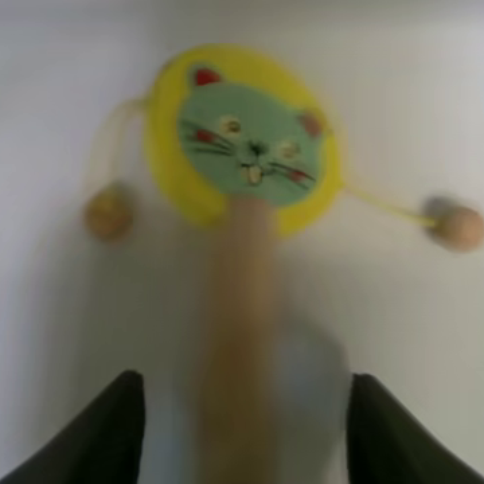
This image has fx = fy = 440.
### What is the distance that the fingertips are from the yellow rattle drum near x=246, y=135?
6.1 cm.

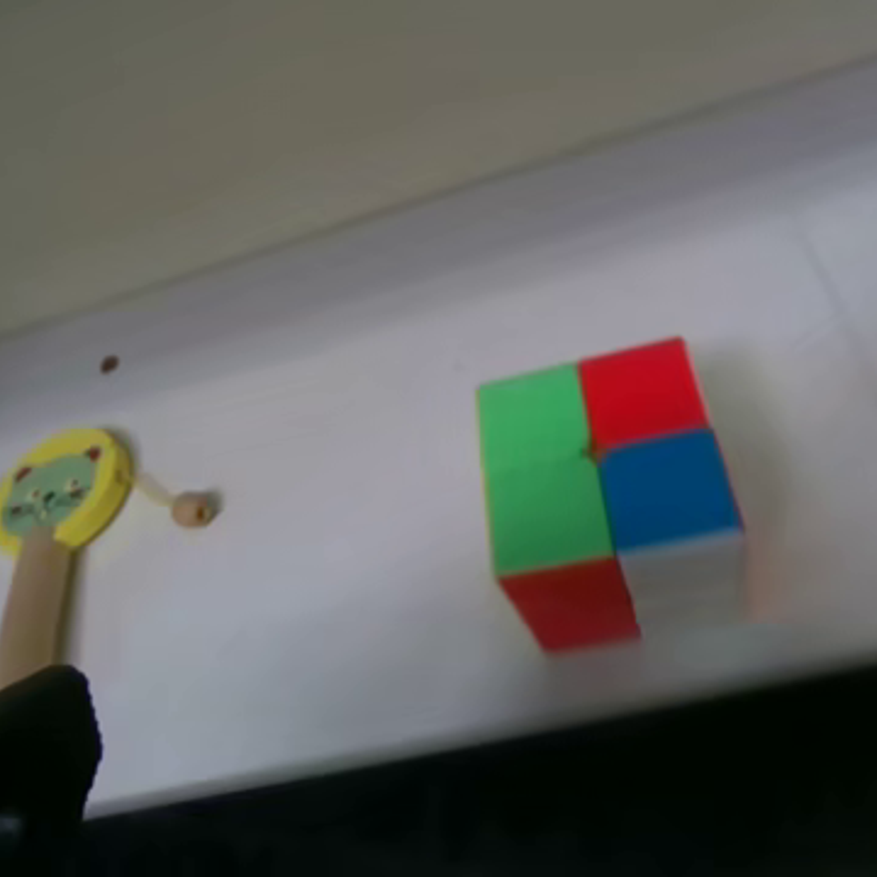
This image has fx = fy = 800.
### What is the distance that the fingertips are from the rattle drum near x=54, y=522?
21.9 cm.

